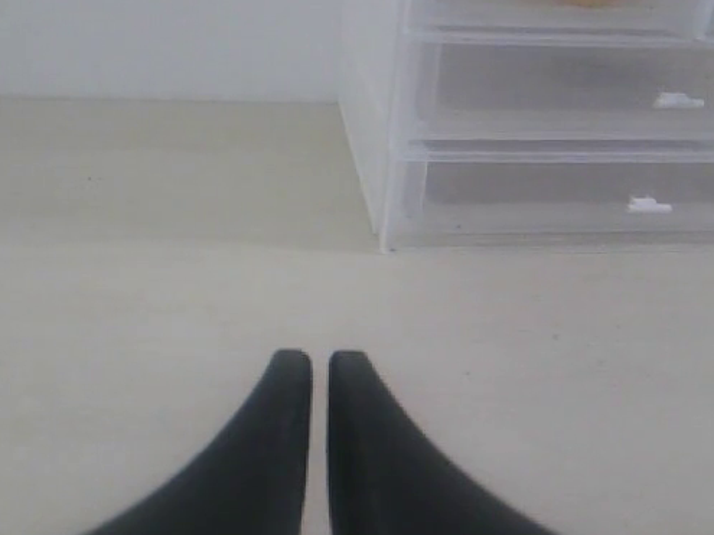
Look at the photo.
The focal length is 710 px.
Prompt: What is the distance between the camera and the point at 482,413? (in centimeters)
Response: About 37.2 cm from the camera.

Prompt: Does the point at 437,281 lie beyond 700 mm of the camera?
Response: No

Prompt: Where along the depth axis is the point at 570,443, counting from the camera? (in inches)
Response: Roughly 14.2 in from the viewpoint.

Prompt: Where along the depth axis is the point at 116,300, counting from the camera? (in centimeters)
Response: 42.3 cm.

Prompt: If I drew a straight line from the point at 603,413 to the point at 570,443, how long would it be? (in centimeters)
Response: Somewhere around 3.1 cm.

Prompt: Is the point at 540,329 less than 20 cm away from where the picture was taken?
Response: No

